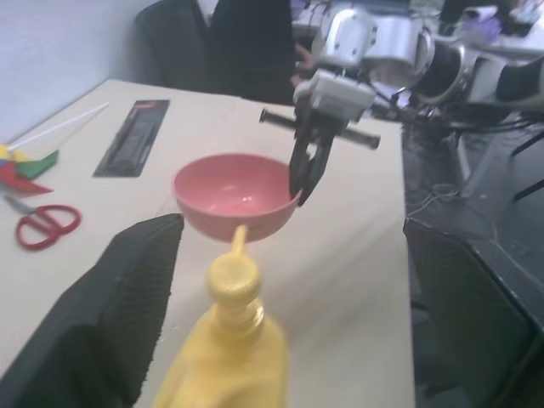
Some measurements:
Which lies at the greater depth: the surface at column 109, row 128 or the surface at column 418, row 53? The surface at column 109, row 128
Please determine how far apart the surface at column 484, row 102 and the bowl at column 234, row 200 are. Roughly 292 millimeters
Find the distance between the surface at column 460, row 55 and the camera. Roughly 342 millimeters
